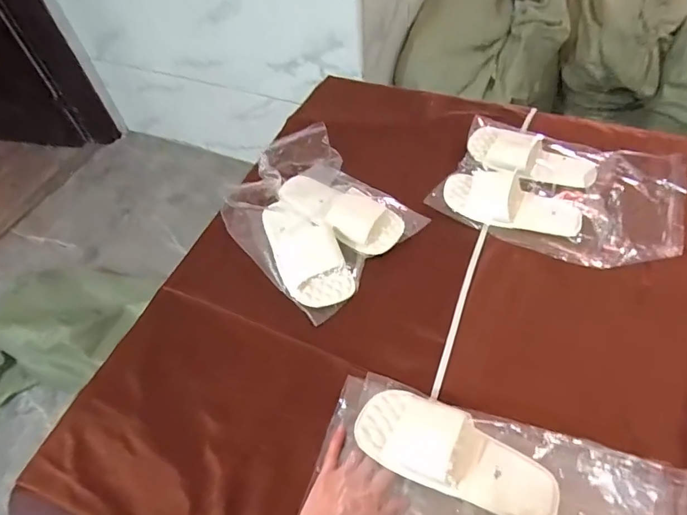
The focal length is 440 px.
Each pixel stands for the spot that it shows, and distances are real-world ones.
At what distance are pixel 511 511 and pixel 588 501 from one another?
8.6cm

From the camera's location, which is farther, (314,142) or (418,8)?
(418,8)

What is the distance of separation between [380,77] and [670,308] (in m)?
1.213

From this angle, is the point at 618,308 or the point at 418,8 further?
the point at 418,8

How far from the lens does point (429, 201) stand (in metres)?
0.778

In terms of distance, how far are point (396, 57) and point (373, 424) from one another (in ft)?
4.732

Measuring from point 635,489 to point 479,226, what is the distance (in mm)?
414

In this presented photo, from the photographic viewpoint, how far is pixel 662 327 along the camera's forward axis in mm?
619

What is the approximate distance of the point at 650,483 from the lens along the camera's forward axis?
18.84 inches

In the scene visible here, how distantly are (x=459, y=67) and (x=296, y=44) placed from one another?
1.905 ft

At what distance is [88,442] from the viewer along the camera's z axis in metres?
0.566

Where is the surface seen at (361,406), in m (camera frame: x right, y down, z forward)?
(0.024, 0.189, 0.563)

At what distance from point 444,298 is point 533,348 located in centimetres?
15.0

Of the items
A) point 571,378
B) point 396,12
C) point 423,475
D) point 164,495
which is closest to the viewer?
point 423,475

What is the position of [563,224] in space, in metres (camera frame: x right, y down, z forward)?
(0.367, -0.054, 0.736)

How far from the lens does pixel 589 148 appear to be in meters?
0.819

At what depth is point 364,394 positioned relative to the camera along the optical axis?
57.3 cm

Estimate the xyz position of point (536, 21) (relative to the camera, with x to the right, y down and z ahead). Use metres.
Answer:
(0.662, -0.808, 1.516)

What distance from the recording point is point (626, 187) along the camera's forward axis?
74.8 centimetres

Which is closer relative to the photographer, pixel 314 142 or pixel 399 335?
pixel 399 335

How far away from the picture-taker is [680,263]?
0.826m

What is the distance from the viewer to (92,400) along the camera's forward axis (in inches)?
23.69

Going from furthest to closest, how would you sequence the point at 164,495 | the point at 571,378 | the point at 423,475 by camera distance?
the point at 571,378 → the point at 164,495 → the point at 423,475
